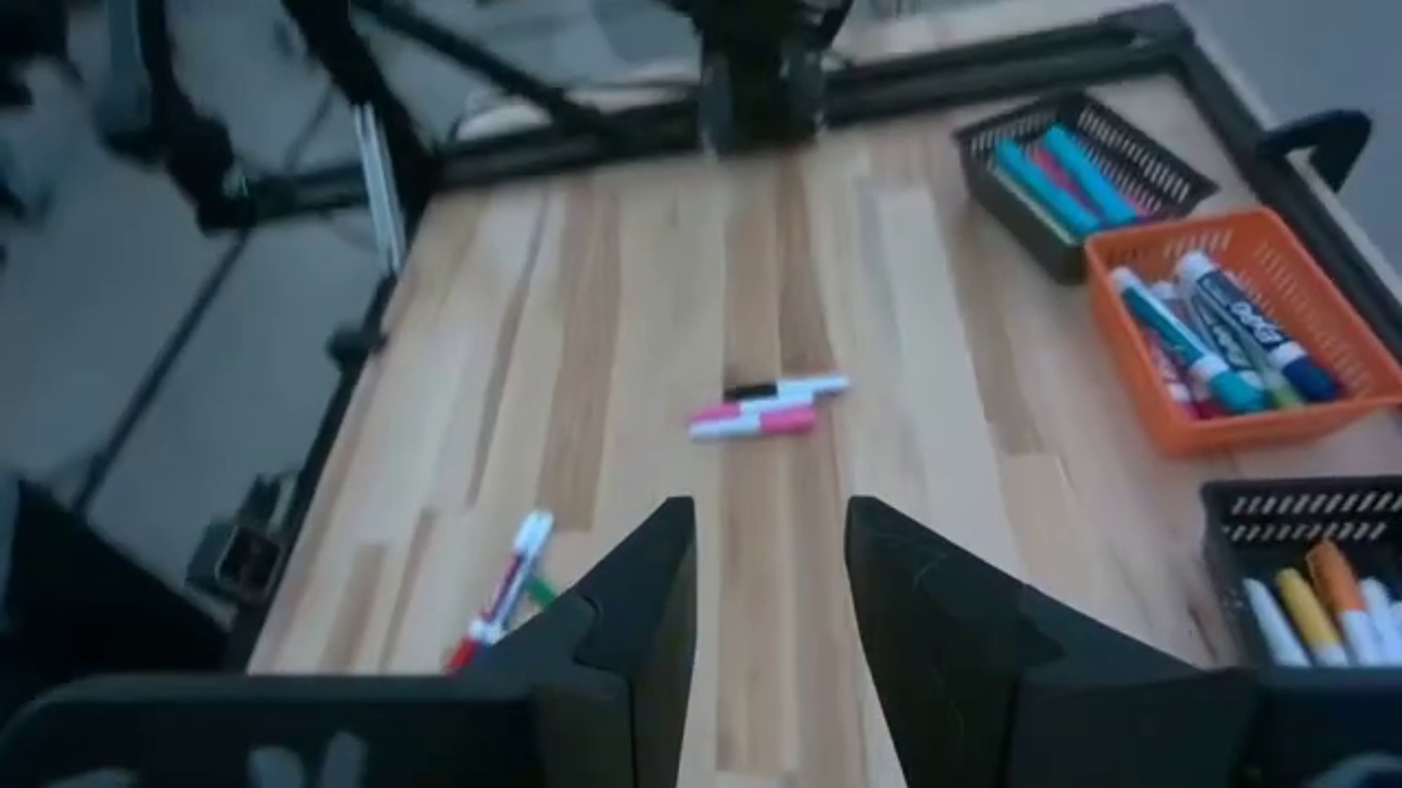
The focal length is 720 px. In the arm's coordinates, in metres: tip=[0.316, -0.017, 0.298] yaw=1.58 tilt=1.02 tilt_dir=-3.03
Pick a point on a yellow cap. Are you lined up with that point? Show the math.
Yellow cap: at (1302, 603)
Where the gripper would land, going straight down: below the image
Error right in the image: about 0.242 m
Error up in the image: about 0.080 m
Image right, in the arm's axes = (cos(yaw), sin(yaw)) = (cos(1.58), sin(1.58)) = (-0.009, 1.000)
Image up, in the arm's axes = (-sin(yaw), cos(yaw)) = (-1.000, -0.009)
Move = error right * image right + error up * image up = 0.242 * (-0.009, 1.000) + 0.080 * (-1.000, -0.009) = (-0.082, 0.241) m
New position = tip + move = (0.316, -0.017) + (-0.082, 0.241) = (0.234, 0.224) m
Length of the move = sqrt((-0.082)^2 + 0.241^2) = 0.255 m
Lined up (within 0.02 m)? 0.255 >= 0.02, so no
